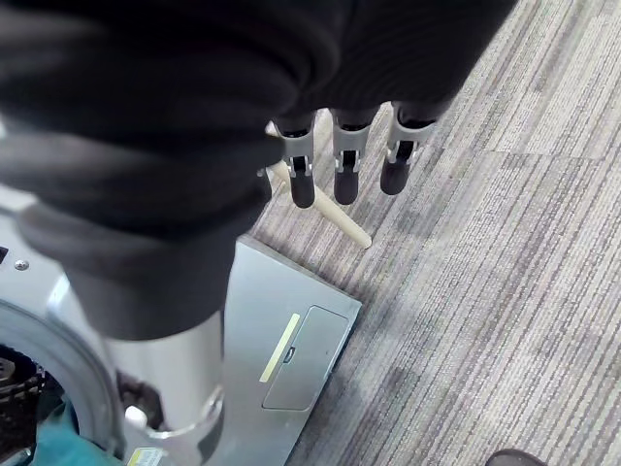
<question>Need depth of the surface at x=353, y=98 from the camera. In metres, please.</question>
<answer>0.084</answer>
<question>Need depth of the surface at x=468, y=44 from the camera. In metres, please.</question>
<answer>0.070</answer>
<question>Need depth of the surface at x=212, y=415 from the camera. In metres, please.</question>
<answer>0.083</answer>
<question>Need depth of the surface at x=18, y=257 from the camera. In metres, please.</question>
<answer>0.223</answer>
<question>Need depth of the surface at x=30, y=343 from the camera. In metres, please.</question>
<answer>0.238</answer>
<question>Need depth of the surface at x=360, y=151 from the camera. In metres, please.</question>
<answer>0.164</answer>
